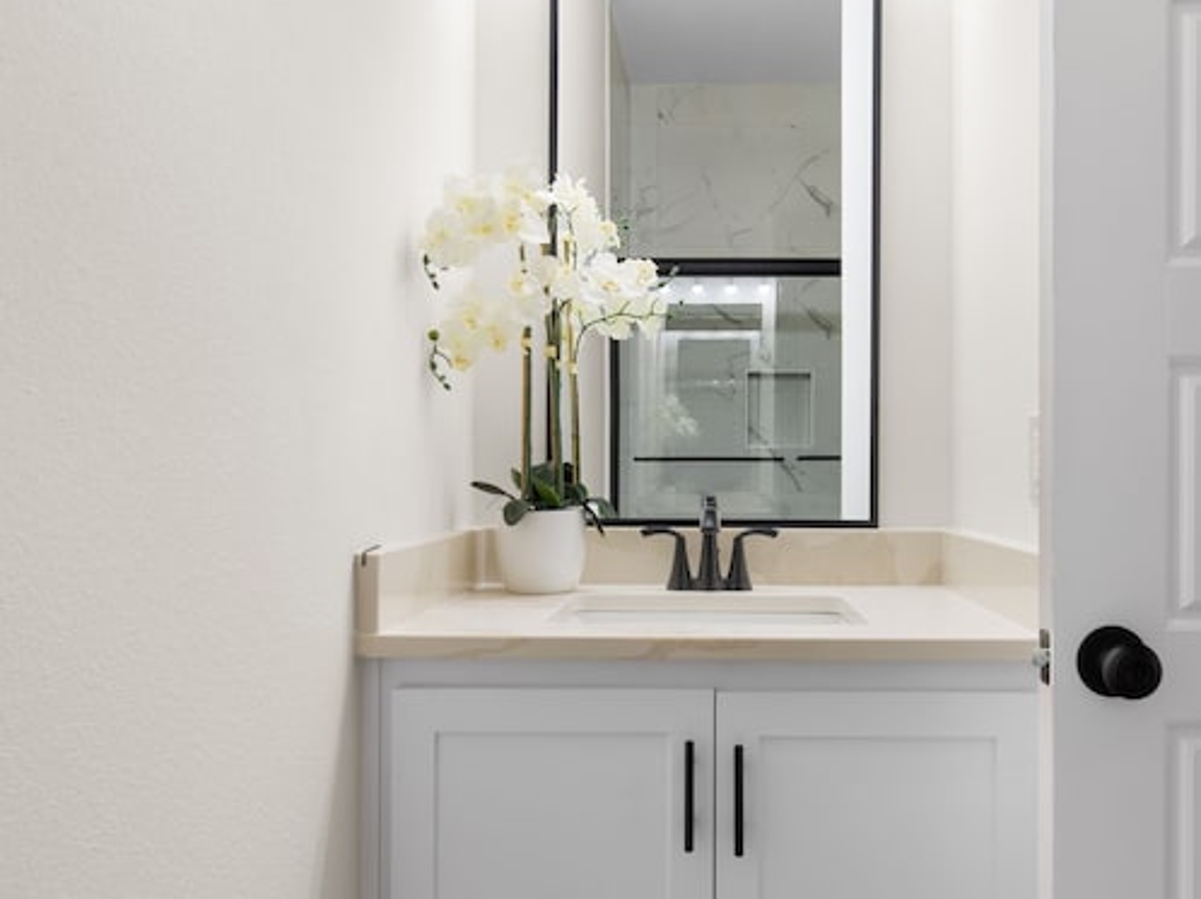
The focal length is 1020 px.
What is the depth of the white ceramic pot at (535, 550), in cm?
175.8
